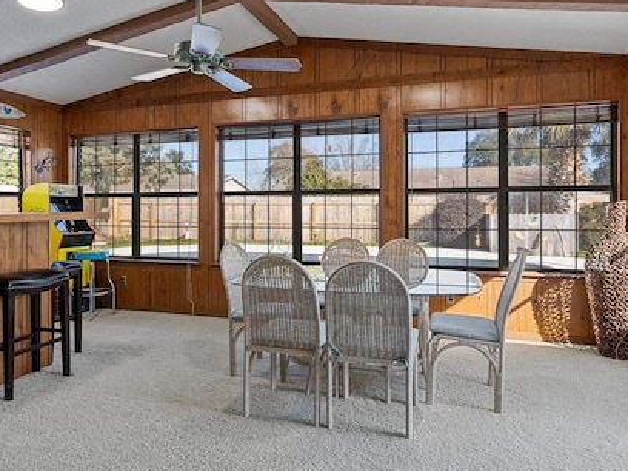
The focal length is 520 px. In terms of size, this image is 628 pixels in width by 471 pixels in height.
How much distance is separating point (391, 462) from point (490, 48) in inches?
143

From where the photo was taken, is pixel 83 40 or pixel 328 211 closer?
pixel 83 40

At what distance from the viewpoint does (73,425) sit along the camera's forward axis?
2.90 m

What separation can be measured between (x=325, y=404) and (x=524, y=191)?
9.11ft

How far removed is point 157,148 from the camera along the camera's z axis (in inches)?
239

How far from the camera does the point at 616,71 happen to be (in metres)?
4.25

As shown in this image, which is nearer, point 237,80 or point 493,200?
point 237,80

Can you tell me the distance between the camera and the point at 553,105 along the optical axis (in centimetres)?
446

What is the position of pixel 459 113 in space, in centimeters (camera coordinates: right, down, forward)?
(137, -115, 476)

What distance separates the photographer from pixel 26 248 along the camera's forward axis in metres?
3.89

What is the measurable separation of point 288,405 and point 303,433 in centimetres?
38

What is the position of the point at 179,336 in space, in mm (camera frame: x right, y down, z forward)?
(-1239, 922, 4845)

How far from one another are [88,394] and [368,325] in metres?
1.93

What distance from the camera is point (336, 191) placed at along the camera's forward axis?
533cm

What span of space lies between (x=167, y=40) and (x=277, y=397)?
11.3ft

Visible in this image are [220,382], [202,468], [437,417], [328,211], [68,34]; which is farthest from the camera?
[328,211]

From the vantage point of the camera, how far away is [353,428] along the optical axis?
283cm

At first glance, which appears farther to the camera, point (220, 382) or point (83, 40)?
point (83, 40)

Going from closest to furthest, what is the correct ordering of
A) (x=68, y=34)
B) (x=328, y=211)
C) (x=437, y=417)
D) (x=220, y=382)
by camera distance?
(x=437, y=417), (x=220, y=382), (x=68, y=34), (x=328, y=211)

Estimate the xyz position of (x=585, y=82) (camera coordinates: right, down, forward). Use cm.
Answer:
(234, -132, 433)

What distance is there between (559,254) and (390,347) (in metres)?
2.68

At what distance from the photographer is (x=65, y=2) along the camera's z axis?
148 inches

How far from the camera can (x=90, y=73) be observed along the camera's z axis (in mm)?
5389
